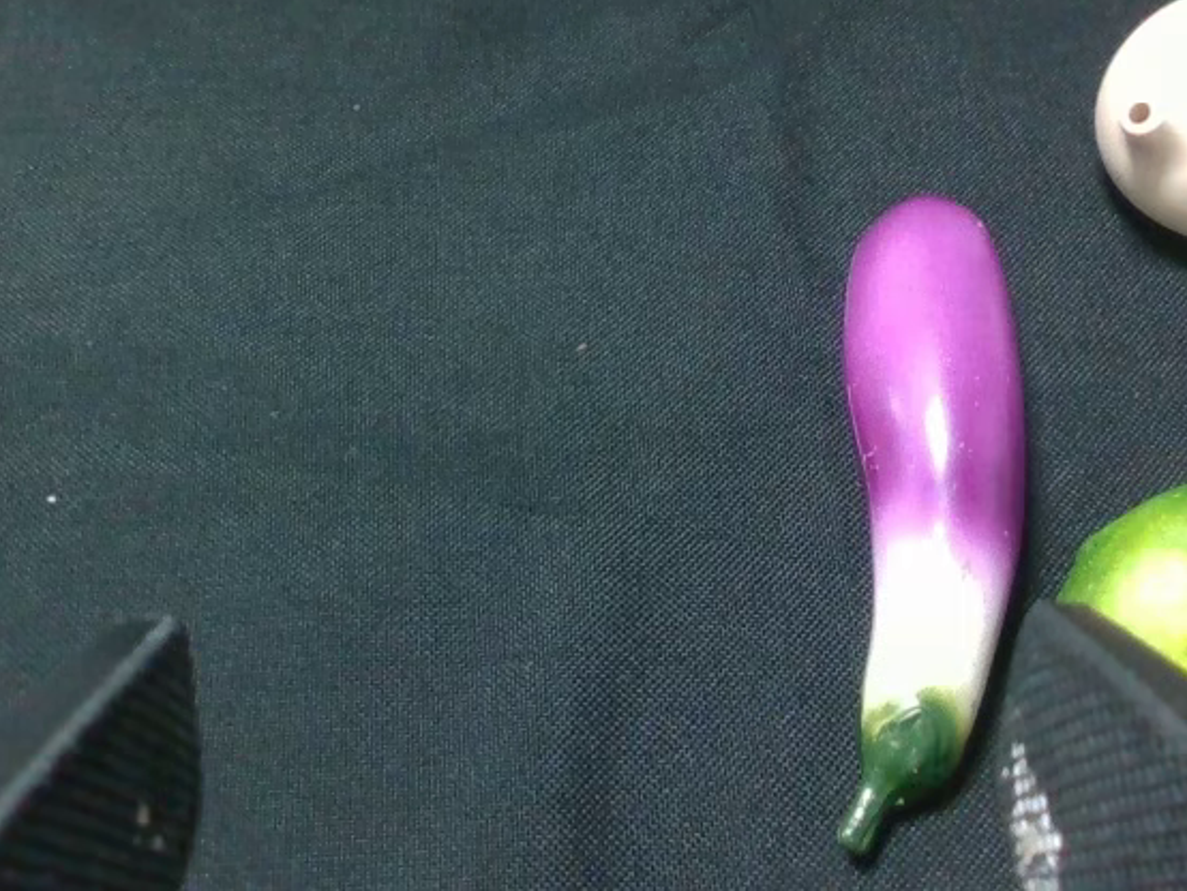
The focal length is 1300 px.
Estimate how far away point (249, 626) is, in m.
0.374
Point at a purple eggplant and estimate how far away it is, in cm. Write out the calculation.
Location: (933, 360)
Endpoints: (931, 794), (935, 200)
Apparent size = sqrt((935 - 931)^2 + (794 - 200)^2) = 594 px
Physical size ≈ 17.8 cm
Depth = focal length * physical size / apparent size = 1300 * 17.8 / 594 = 39.0 cm
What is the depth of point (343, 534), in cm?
38.9
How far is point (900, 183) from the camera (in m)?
0.453
